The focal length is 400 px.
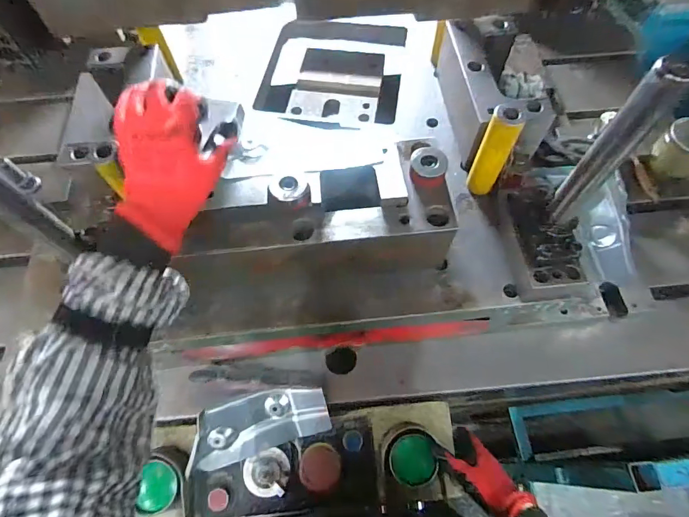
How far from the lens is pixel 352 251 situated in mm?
519

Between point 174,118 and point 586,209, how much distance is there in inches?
23.61

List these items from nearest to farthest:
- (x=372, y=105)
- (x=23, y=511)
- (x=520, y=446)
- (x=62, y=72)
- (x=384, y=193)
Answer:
(x=23, y=511)
(x=384, y=193)
(x=372, y=105)
(x=62, y=72)
(x=520, y=446)

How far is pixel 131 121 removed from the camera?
1.143 feet

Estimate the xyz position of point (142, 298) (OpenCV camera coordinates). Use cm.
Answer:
(-16.2, 3.2, 32.2)

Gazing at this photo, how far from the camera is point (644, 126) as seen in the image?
0.339 meters

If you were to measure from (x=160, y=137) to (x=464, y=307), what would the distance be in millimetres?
407

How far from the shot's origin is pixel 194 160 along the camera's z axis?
350mm

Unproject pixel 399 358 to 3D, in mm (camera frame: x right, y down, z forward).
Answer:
(84, 153, 615)

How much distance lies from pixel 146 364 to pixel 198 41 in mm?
710

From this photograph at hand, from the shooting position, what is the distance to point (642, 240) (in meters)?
0.756

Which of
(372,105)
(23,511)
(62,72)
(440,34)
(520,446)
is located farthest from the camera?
(520,446)

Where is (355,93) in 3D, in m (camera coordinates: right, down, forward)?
(0.022, -0.330, 0.802)

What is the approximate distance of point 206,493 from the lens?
0.583 metres

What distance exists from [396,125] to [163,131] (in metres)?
0.424

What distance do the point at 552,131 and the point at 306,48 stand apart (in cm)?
52.4

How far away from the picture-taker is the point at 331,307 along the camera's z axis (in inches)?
21.50

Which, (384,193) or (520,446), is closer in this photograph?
(384,193)

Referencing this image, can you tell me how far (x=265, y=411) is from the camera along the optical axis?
0.583m

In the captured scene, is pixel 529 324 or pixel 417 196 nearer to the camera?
pixel 417 196

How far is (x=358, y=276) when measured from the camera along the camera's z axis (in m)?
0.533

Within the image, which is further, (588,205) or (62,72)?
(62,72)

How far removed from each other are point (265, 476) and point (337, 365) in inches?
7.17
